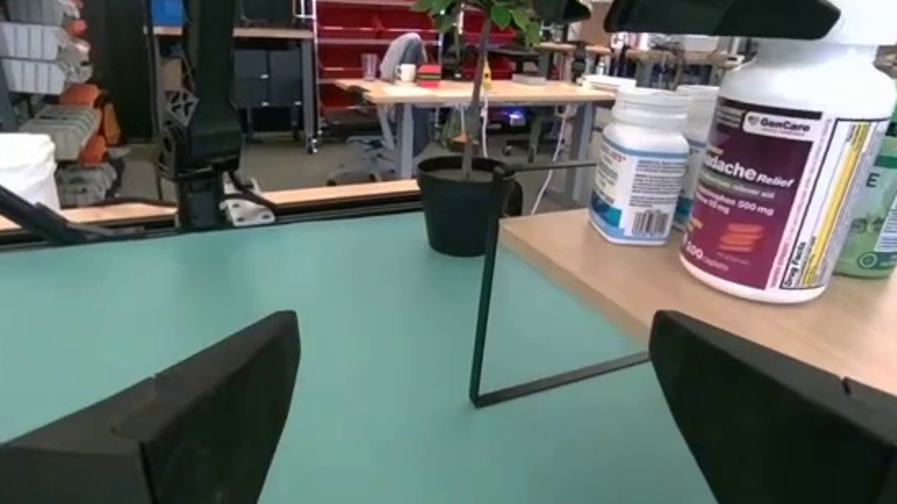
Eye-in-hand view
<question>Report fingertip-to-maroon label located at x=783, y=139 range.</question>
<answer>About 7.6 inches.</answer>
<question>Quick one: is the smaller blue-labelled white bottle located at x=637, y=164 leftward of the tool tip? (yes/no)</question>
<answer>No.</answer>
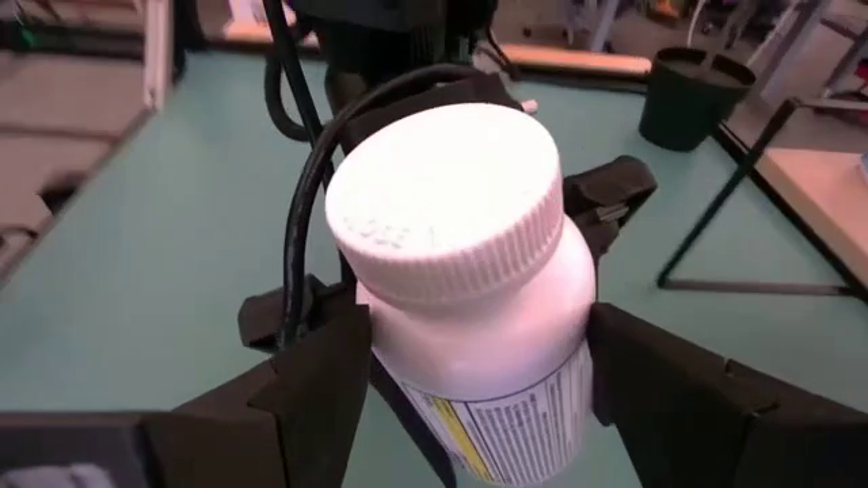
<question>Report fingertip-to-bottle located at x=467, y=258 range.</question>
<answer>About 1.5 inches.</answer>
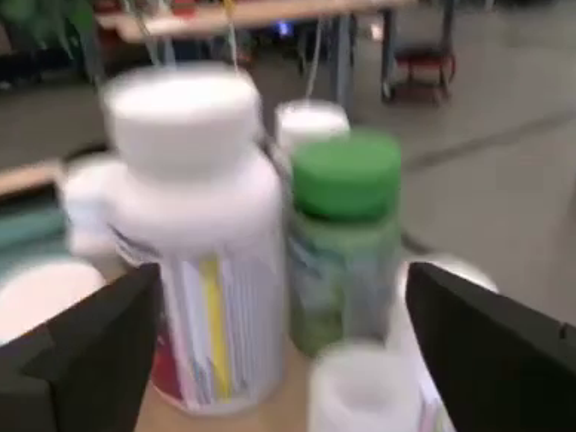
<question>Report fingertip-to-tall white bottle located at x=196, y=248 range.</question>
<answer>About 1.9 inches.</answer>
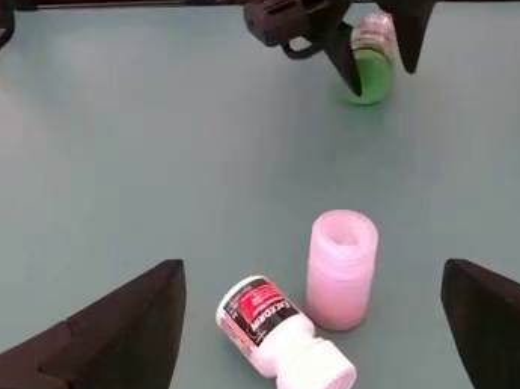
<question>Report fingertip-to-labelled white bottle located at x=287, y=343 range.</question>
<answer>About 4.7 inches.</answer>
